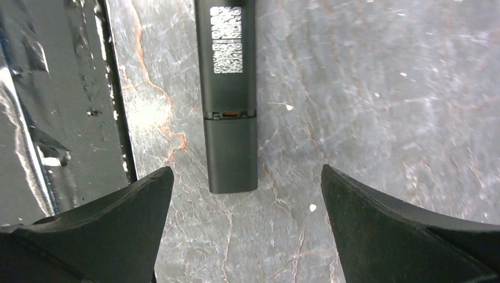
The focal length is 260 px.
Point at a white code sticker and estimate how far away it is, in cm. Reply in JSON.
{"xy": [224, 15], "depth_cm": 16.0}
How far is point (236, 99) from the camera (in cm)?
17.9
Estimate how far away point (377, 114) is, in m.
0.21
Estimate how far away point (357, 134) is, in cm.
21.7
